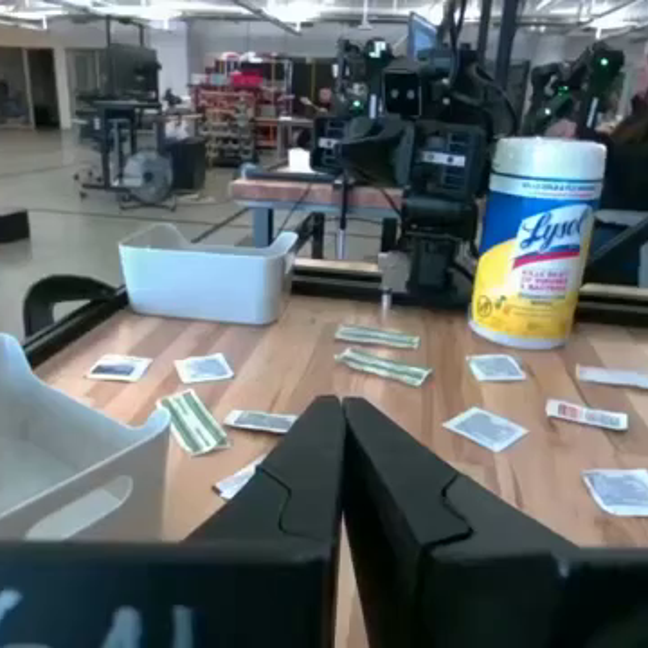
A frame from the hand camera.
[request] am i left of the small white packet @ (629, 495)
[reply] Yes
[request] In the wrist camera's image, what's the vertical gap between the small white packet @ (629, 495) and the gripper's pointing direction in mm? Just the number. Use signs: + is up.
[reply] -183
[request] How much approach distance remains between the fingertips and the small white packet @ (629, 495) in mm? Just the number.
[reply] 236
